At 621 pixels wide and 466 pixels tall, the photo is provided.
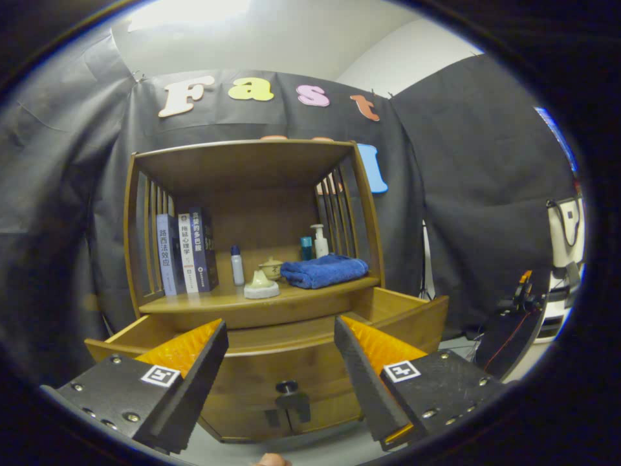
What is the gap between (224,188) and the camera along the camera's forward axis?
0.675m

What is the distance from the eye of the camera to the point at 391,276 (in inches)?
38.74

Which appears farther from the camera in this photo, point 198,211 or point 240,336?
point 198,211

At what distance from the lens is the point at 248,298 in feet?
1.389

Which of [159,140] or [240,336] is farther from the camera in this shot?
[159,140]

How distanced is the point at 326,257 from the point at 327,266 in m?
0.143

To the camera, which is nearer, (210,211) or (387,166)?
(210,211)

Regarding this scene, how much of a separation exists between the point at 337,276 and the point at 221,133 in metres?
0.800

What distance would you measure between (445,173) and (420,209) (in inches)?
12.54

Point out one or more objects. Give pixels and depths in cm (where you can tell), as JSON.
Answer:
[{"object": "drawer", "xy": [277, 362]}, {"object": "desk", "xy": [224, 300], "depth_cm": 40.9}, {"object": "towel", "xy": [323, 270], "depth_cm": 46.7}, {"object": "cabinet", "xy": [250, 213], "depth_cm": 75.4}]

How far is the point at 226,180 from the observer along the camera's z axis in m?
0.612

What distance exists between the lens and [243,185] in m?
0.685

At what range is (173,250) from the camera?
0.495 m

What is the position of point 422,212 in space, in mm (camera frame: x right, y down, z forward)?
(682, -145, 1148)

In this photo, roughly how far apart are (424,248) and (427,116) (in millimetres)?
1029

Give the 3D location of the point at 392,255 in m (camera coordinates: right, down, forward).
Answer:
(0.413, 0.125, 0.992)

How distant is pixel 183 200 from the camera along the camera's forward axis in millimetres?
676

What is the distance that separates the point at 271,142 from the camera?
0.444 meters
